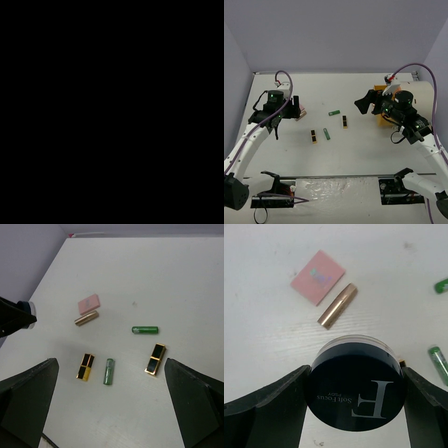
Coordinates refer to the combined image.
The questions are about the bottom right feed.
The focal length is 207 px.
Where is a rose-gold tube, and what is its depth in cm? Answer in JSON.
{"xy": [337, 306], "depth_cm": 31.4}
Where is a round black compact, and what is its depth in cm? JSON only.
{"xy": [354, 388], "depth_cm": 12.2}
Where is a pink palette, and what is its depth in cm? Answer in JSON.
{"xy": [317, 277], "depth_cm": 31.9}
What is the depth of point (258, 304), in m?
0.318
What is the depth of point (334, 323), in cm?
33.0
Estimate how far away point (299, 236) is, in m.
0.325
